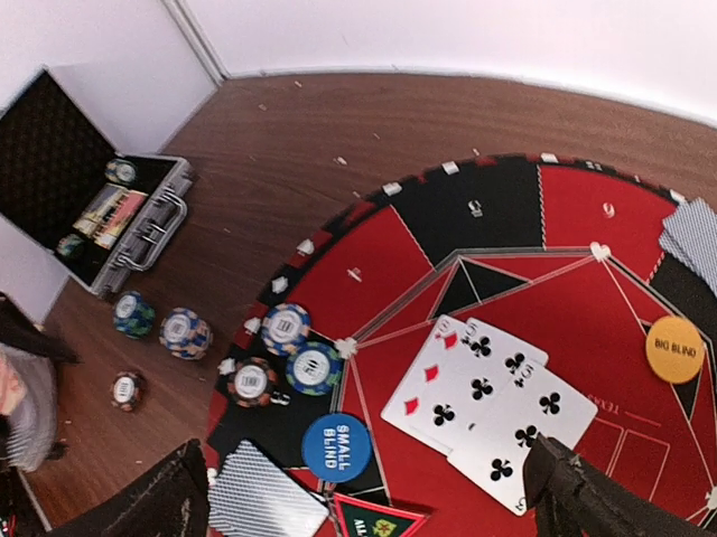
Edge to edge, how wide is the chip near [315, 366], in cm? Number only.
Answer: 4.1
